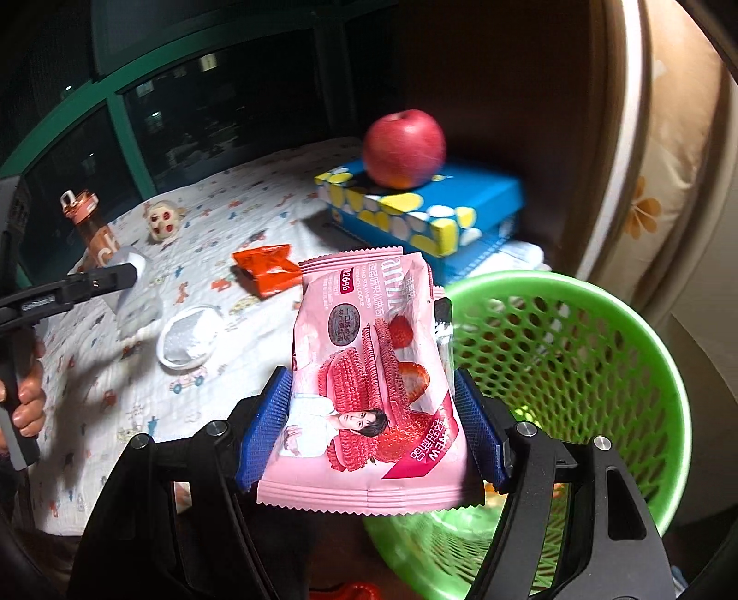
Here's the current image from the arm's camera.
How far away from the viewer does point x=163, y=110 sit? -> Around 0.471 metres.
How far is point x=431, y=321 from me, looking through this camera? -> Around 0.109 metres.
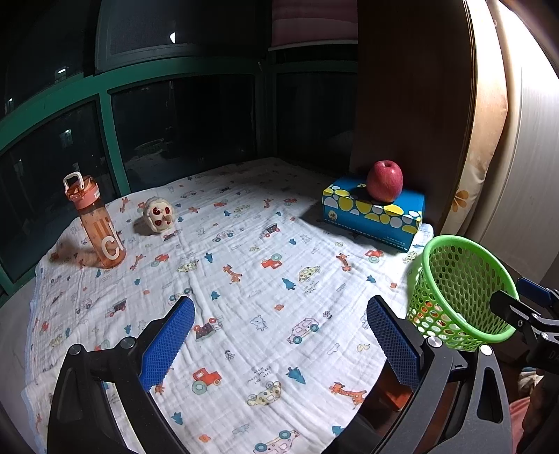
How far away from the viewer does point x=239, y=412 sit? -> Around 0.195 metres.
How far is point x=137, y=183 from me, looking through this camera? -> Around 0.585 metres.
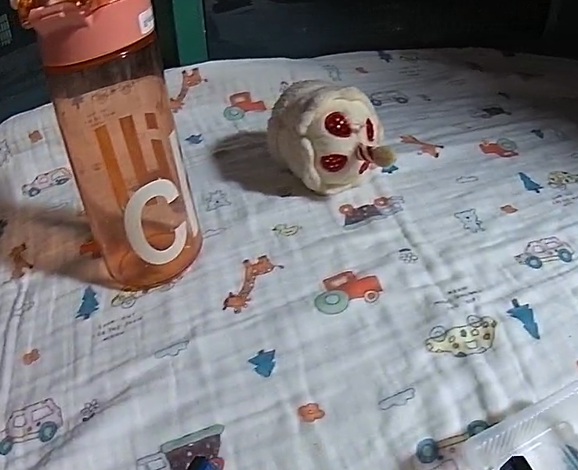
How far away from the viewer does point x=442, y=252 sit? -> Around 0.328 metres.
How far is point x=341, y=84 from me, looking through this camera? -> Around 0.544 metres.
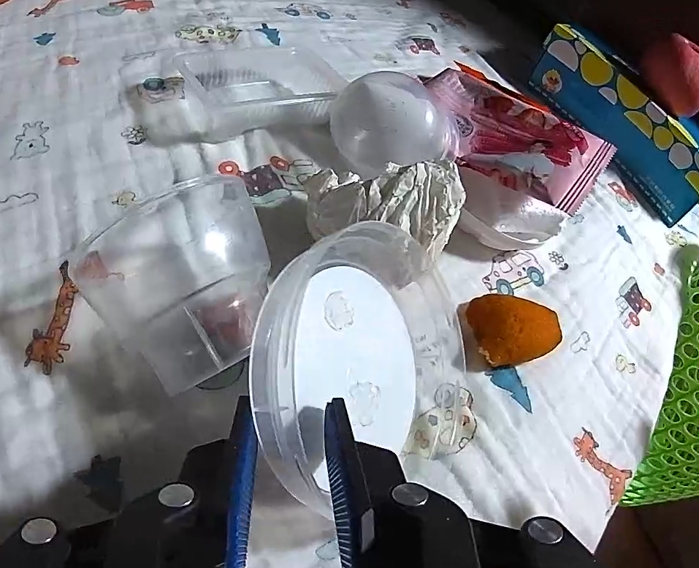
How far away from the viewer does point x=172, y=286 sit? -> Around 0.112 metres.
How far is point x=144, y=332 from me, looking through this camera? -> Around 0.112 metres.
